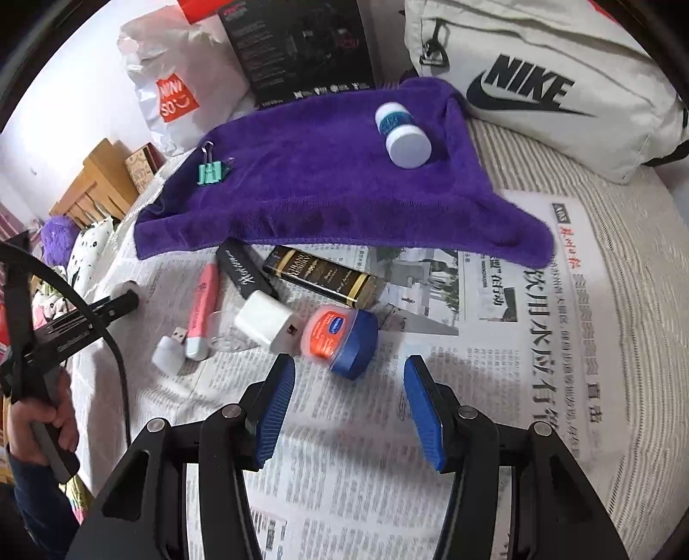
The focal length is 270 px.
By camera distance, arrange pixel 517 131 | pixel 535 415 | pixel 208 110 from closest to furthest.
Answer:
1. pixel 535 415
2. pixel 517 131
3. pixel 208 110

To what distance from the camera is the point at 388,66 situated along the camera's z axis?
334mm

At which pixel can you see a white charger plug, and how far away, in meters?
[267,324], 0.135 meters

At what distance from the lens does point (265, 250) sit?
7.76 inches

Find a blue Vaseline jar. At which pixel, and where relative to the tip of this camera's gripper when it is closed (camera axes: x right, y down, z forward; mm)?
[345,338], offset (-4, -15, -1)

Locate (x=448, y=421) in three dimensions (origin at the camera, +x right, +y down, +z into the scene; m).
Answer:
(0.030, 0.040, 0.072)

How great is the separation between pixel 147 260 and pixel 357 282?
10.20 inches

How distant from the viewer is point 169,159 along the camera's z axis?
0.406 m

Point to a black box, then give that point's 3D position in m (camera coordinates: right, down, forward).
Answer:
(248, 274), at (-0.071, -0.014, 0.176)

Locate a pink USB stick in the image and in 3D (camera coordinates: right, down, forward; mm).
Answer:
[203, 308], at (-107, 11, 171)

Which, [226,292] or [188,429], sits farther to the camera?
[226,292]

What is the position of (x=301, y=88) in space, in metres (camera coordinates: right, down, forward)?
(-0.079, -0.332, 0.329)

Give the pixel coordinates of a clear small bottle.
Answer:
(222, 334)

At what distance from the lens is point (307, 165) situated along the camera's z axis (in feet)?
0.775

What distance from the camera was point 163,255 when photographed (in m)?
0.236

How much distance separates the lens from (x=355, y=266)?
0.173m

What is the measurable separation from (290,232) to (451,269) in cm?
11.2

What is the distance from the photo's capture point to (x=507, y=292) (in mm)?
139

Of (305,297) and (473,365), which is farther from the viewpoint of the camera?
(305,297)

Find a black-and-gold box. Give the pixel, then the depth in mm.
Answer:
(321, 276), 163 mm

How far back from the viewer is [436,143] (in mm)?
213

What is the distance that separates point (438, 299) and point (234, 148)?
1.091ft

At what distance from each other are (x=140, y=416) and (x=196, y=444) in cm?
15.2
